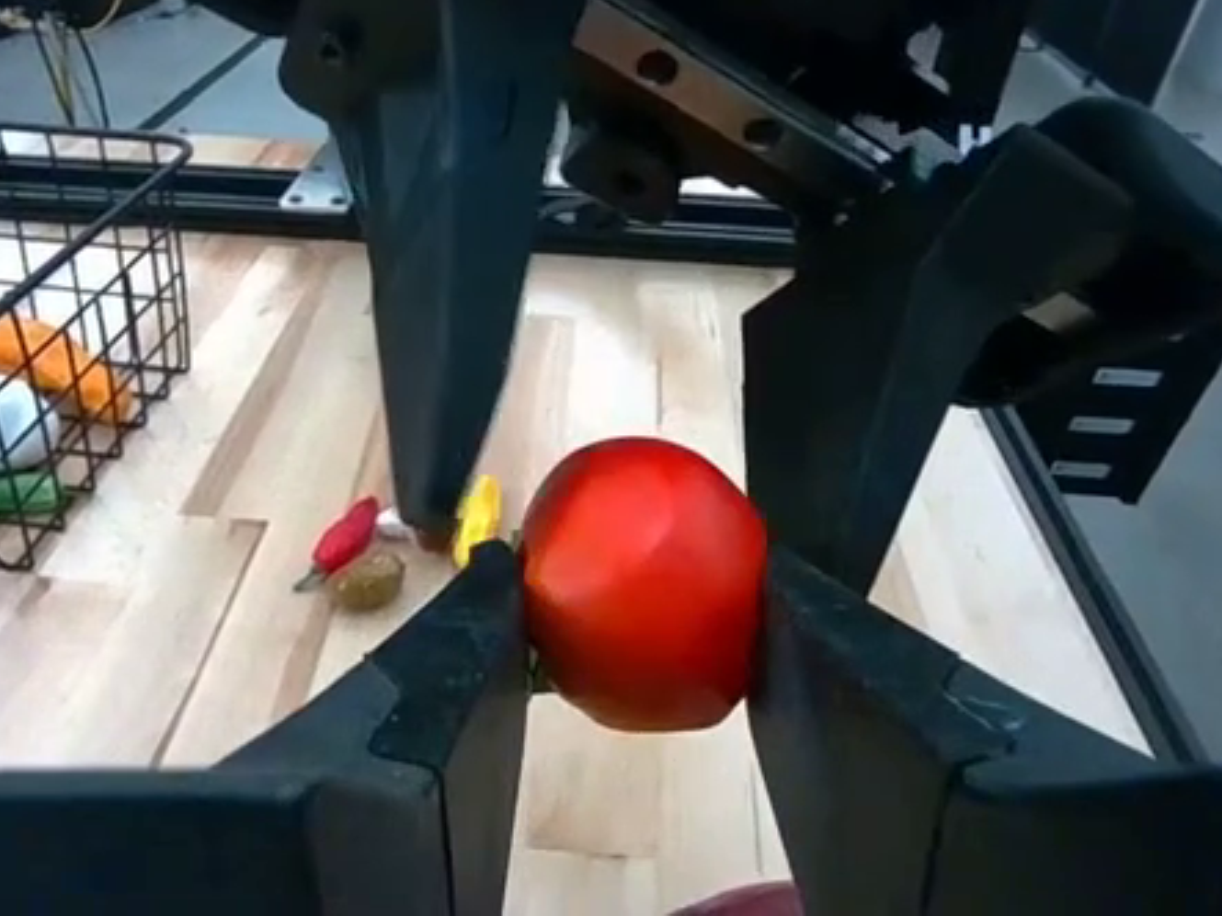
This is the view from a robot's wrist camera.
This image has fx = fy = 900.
Query: More than 1.3 centimeters wide: is that true of the round red tomato?
A) Yes B) No
Result: A) Yes
Query: I'd like the distance from the camera to the round red tomato.
A) 9.2 centimeters B) 16.8 centimeters
Result: A) 9.2 centimeters
